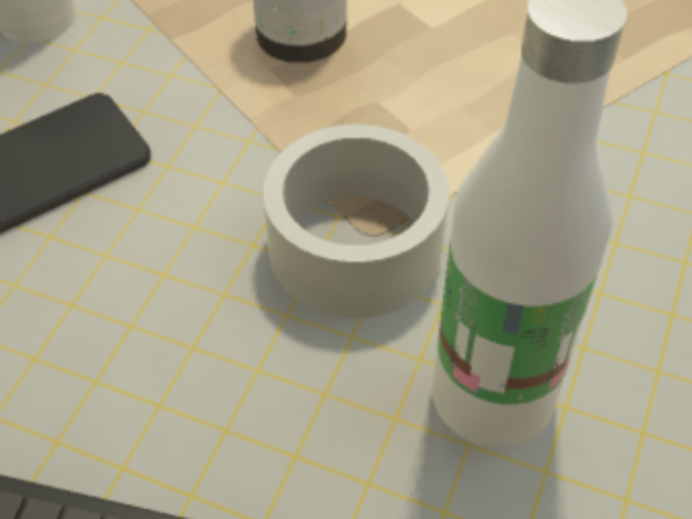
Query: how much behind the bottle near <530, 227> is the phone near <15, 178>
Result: 21.7 centimetres.
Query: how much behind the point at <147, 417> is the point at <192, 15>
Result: 19.6 centimetres.
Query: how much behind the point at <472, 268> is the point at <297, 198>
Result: 16.4 centimetres.
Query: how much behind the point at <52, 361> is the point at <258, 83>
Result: 13.1 centimetres.
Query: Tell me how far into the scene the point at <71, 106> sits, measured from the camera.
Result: 61.5 centimetres.
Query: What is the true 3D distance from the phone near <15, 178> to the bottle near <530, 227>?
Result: 34.2 centimetres.
